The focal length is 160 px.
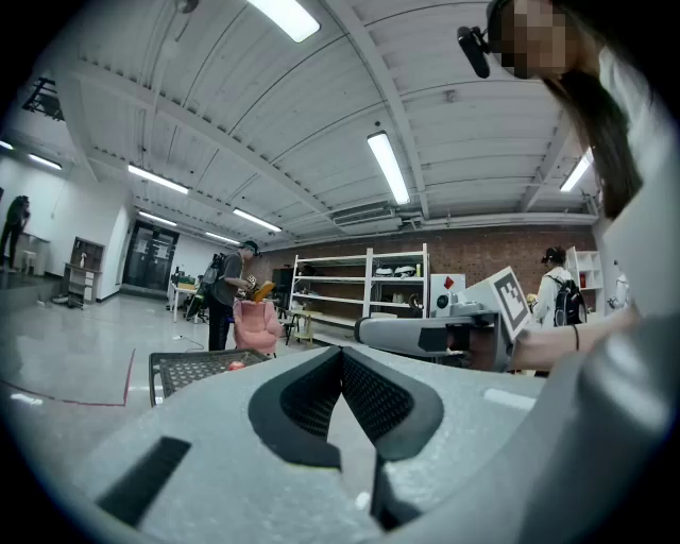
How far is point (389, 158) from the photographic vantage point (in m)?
1.525

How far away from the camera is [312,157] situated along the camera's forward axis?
205.6cm

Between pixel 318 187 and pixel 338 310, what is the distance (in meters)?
2.783

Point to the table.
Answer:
[192,373]

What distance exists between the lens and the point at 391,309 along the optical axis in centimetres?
316.8

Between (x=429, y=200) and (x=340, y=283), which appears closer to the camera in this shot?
(x=429, y=200)

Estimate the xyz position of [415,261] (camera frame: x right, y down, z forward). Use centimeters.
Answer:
(151.2, -12.9, 303.7)

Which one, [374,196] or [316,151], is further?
[374,196]

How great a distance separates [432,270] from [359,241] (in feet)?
6.174

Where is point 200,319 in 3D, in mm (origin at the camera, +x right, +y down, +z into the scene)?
(-3723, 1359, 3362)

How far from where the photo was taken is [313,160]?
2.121m

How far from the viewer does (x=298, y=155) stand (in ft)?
6.607

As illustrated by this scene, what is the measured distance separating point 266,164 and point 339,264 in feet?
8.711

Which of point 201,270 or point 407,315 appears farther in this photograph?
point 201,270

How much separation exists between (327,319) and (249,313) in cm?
164.6

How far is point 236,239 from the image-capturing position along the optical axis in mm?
5408

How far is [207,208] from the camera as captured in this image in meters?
3.557

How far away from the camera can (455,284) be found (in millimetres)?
2167
